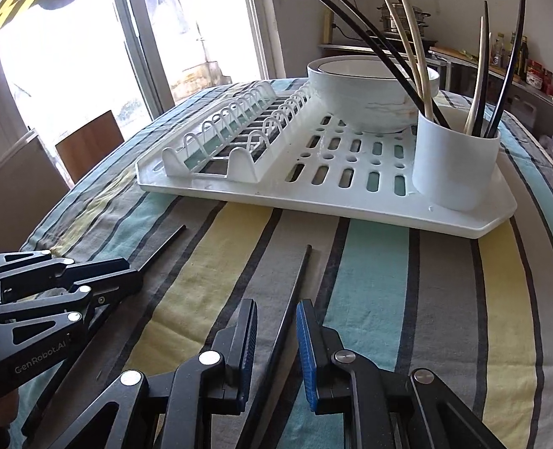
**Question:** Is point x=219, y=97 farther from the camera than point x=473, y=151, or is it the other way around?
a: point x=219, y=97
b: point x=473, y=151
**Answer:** a

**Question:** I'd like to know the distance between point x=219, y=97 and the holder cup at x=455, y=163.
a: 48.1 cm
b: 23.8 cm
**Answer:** a

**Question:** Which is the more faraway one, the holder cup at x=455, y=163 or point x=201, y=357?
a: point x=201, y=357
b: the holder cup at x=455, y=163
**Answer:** b

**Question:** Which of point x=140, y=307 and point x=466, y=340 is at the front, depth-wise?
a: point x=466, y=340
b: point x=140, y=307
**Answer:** a

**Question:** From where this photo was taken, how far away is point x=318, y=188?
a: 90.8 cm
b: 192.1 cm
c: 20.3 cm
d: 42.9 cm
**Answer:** c

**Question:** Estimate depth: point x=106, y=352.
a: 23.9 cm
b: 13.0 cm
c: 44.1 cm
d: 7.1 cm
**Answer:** b

